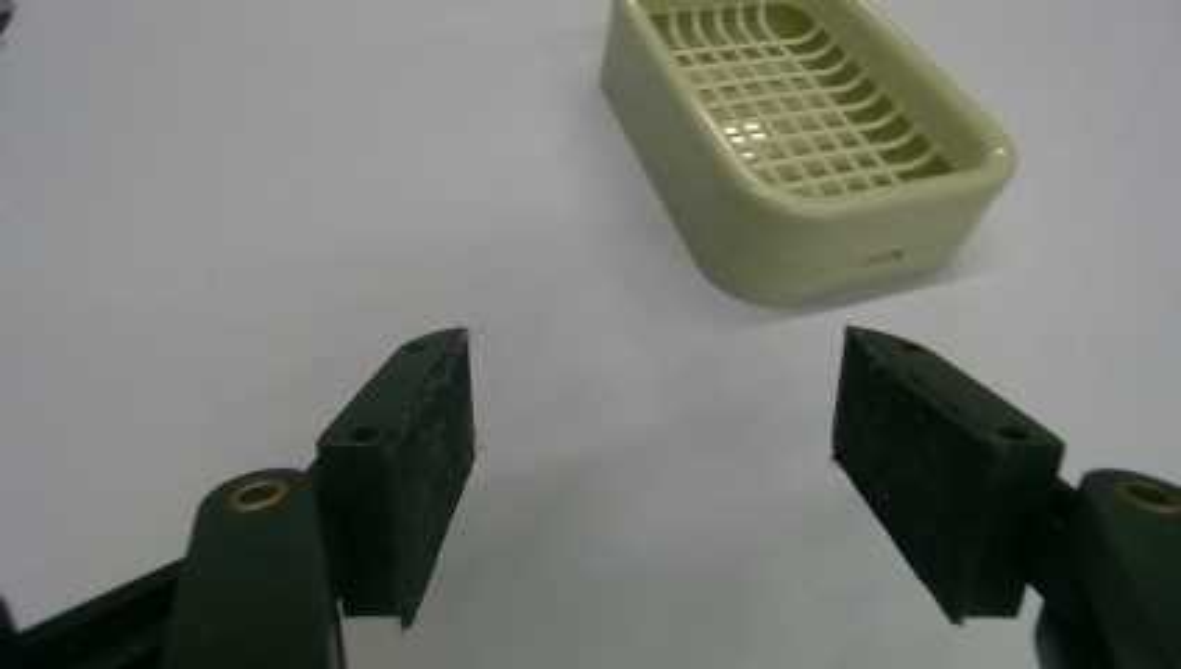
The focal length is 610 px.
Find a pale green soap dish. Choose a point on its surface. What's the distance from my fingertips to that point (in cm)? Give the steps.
Where the fingertips would meet: at (642, 375), depth ≈ 11.4 cm
Pale green soap dish: at (831, 163), depth ≈ 18.0 cm
Forward = object depth - fingertip depth = 18.0 - 11.4 = 6.6 cm
Right of the fingertips ≈ 6.2 cm
Down from the fingertips ≈ -5.9 cm
Total distance = √(forward² + right² + down²) = √(6.6² + 6.2² + (-5.9)²) = 10.8 cm
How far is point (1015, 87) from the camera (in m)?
0.24
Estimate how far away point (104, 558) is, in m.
0.12
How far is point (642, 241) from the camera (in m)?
0.18
